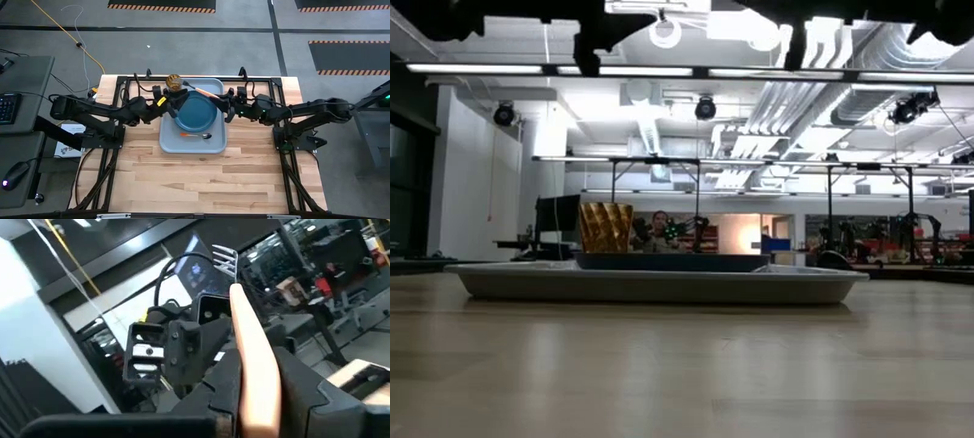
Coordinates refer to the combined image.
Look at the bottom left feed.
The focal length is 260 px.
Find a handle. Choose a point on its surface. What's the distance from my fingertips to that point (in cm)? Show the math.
Where the fingertips would meet: pixel (255, 358), depth ≈ 10.9 cm
Handle: pixel (254, 369), depth ≈ 8.4 cm
Ahead = object depth − fingertip depth = 8.4 − 10.9 = -2.5 cm
Right of the fingertips ≈ -0.3 cm
Down from the fingertips ≈ 0.0 cm
Total distance = √(ahead² + right² + down²) = √((-2.5)² + (-0.3)² + 0.0²) = 2.5 cm
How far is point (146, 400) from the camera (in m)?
3.37
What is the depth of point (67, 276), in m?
3.23
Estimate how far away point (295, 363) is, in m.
0.09
